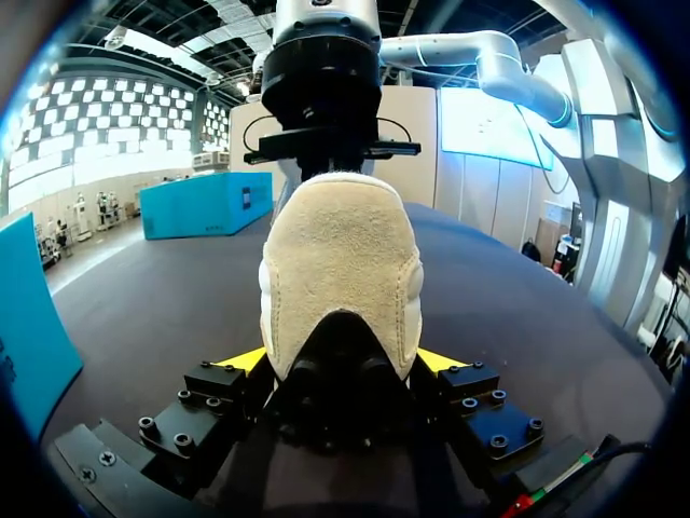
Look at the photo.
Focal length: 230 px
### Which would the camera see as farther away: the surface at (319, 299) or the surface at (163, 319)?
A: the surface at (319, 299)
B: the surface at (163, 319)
B

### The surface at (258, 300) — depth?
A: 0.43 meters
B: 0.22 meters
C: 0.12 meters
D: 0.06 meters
B

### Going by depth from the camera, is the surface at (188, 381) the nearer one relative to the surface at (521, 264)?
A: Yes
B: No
A

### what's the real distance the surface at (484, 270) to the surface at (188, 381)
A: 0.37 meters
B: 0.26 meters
A

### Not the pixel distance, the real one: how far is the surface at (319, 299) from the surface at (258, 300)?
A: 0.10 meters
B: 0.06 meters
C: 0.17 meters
C

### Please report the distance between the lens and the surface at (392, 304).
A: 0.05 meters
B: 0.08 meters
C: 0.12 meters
B

